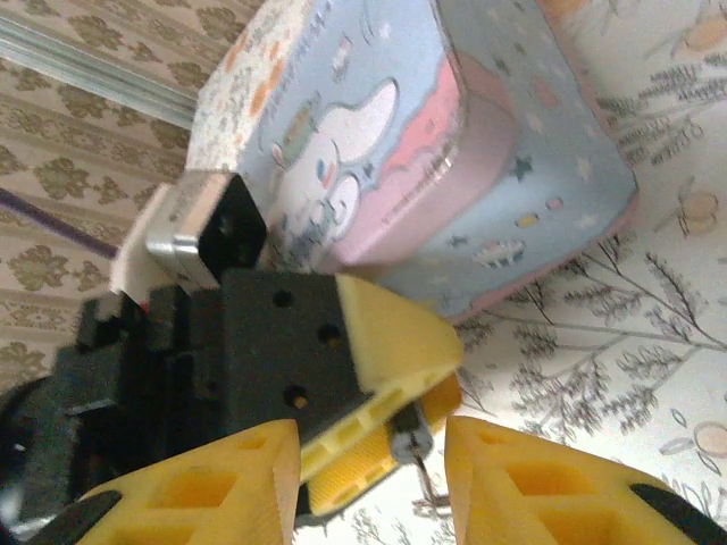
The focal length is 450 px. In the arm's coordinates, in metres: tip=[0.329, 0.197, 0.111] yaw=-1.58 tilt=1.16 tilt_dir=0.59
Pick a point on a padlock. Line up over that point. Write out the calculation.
Padlock: at (409, 436)
Spot straight below the gripper: (597, 445)
Error right in the picture ≈ -0.024 m
Error up in the picture ≈ 0.003 m
Picture right, in the arm's axes = (cos(yaw), sin(yaw)) = (cos(-1.58), sin(-1.58)) = (-0.009, -1.000)
Picture up, in the arm's axes = (-sin(yaw), cos(yaw)) = (1.000, -0.009)
Move = error right · picture right + error up · picture up = -0.024 · (-0.009, -1.000) + 0.003 · (1.000, -0.009) = (0.003, 0.024) m
Target = tip + move = (0.329, 0.197) + (0.003, 0.024) = (0.332, 0.221) m
Length of the move = √(0.003² + 0.024²) = 0.024 m
Lined up to begin with (within 0.02 m)? 0.024 ≥ 0.02, so no
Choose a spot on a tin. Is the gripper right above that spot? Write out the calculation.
Tin: at (454, 170)
Spot straight below the gripper: (597, 445)
Error right in the picture ≈ 0.024 m (as if seen from straight overhead; perspective puts the point's pixel left of the landing spot)
Error up in the picture ≈ 0.057 m
Picture right, in the arm's axes = (cos(yaw), sin(yaw)) = (cos(-1.58), sin(-1.58)) = (-0.009, -1.000)
Picture up, in the arm's axes = (-sin(yaw), cos(yaw)) = (1.000, -0.009)
Move = error right · picture right + error up · picture up = 0.024 · (-0.009, -1.000) + 0.057 · (1.000, -0.009) = (0.057, -0.025) m
Target = tip + move = (0.329, 0.197) + (0.057, -0.025) = (0.386, 0.172) m
Length of the move = √(0.057² + (-0.025)²) = 0.062 m
Lined up (within 0.02 m)? 0.062 ≥ 0.02, so no
